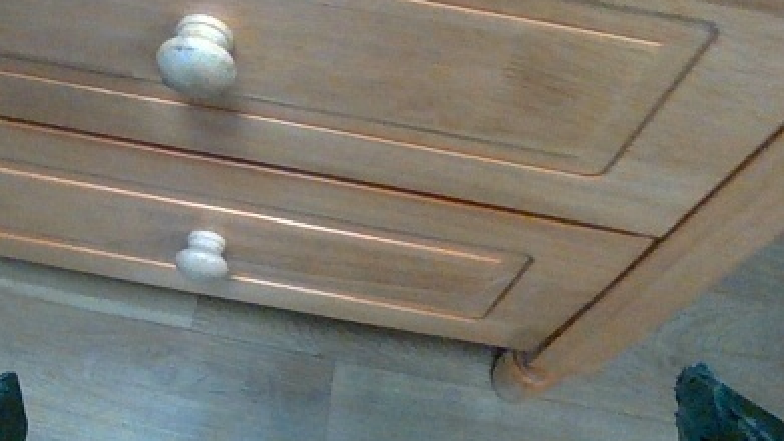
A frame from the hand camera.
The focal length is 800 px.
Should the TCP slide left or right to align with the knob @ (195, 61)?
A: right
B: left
B
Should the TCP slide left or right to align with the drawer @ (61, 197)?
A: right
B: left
B
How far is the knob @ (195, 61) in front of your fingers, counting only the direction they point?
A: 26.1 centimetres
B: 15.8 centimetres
B
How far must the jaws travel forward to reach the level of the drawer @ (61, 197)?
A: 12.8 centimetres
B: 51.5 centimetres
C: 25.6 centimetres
C
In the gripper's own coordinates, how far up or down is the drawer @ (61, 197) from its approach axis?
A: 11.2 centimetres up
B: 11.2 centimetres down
B
